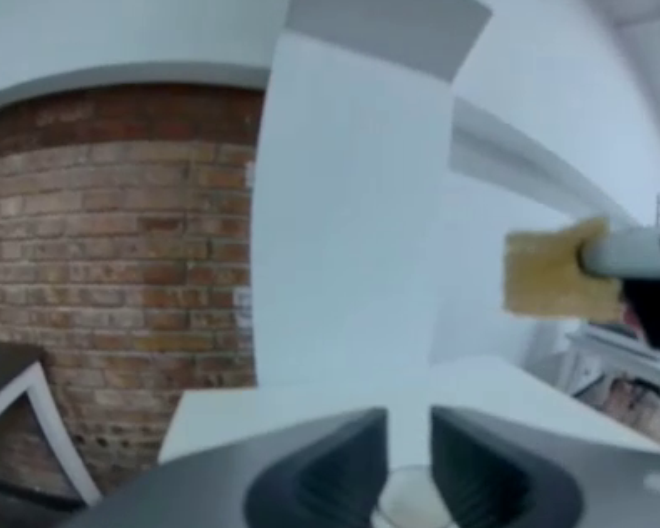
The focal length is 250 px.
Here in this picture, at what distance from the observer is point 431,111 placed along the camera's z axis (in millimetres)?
498

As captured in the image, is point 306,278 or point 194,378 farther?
point 194,378

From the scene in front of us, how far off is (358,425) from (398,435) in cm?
35.0

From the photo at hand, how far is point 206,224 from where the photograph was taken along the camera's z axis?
0.63 metres

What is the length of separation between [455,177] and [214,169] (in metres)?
0.70

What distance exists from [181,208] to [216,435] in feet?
1.66

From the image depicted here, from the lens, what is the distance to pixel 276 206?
473 mm

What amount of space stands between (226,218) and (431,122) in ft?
1.76

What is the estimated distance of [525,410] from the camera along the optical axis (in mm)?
353

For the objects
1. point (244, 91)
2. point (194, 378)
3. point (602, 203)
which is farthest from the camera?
point (602, 203)

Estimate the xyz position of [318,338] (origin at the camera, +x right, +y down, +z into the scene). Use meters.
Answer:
(-0.027, 0.152, 0.513)

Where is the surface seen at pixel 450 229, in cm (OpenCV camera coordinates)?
(38.7, -11.9, 75.4)

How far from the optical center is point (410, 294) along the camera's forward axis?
54.1 cm

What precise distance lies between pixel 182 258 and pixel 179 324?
17.1 cm

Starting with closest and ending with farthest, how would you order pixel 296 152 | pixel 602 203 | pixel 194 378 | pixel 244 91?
pixel 296 152 < pixel 244 91 < pixel 194 378 < pixel 602 203

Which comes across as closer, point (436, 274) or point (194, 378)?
point (436, 274)

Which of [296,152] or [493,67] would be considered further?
[493,67]

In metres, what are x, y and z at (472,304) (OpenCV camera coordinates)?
(0.515, 0.150, 0.810)

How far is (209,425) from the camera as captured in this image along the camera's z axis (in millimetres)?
376

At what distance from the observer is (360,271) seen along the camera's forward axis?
20.18 inches

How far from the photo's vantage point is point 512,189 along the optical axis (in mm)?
791

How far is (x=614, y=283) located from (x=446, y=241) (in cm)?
70.3

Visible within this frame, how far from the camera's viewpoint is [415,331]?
1.820ft
